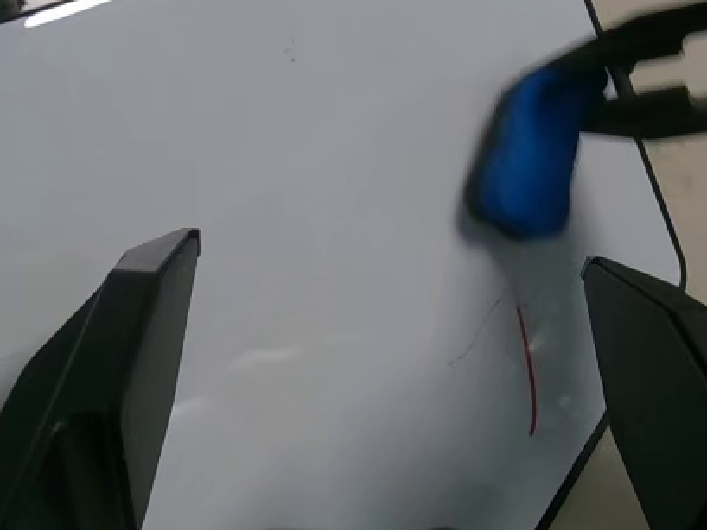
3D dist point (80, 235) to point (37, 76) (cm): 3
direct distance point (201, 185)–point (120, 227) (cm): 2
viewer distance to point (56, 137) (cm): 11
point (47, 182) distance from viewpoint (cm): 11
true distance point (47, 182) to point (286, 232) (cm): 5
